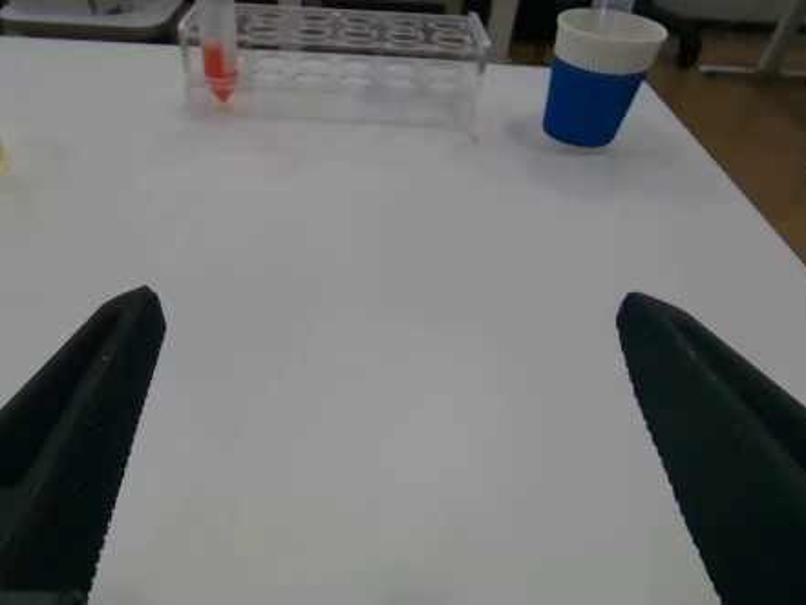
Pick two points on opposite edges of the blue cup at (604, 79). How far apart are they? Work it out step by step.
Physical size ≈ 6.4 cm
Edges: (552, 72), (639, 84)
Apparent size = sqrt((639 - 552)^2 + (84 - 72)^2) = 88 px
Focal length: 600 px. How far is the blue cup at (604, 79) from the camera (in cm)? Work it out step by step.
Depth = focal length * physical size / apparent size = 600 * 6.4 / 88 = 43.6 cm
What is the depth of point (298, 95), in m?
0.53
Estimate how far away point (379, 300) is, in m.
0.34
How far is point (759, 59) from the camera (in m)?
2.86
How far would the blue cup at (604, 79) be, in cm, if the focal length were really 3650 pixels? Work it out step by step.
Depth = focal length * physical size / apparent size = 3650 * 6.4 / 88 = 265.5 cm
